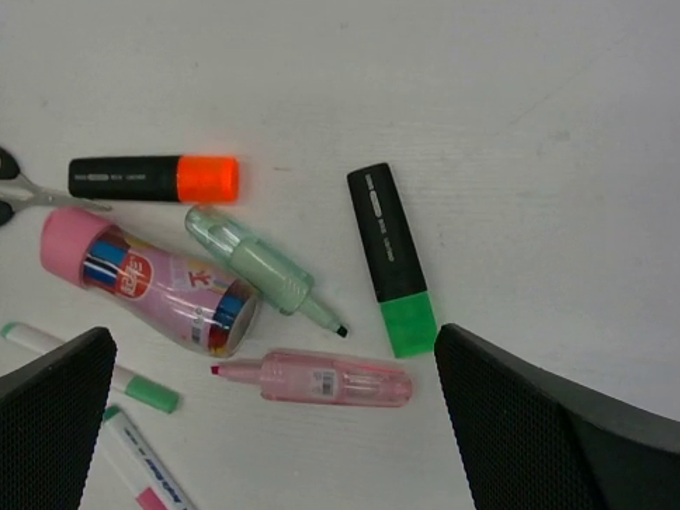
In a left-right mirrored copy of the photo, which side of the green-capped highlighter at pixel (389, 256) is the tube at pixel (149, 280) on, right or left? Right
Knock the orange-capped highlighter at pixel (153, 177) into the green-capped highlighter at pixel (389, 256): which way does the green-capped highlighter at pixel (389, 256) go on camera, right or left? Right
Turning the image 90 degrees clockwise, in which half would the tube at pixel (149, 280) land, top or bottom? Top
Would you need to subtract from the orange-capped highlighter at pixel (153, 177)'s x-coordinate to reach the centre's x? No
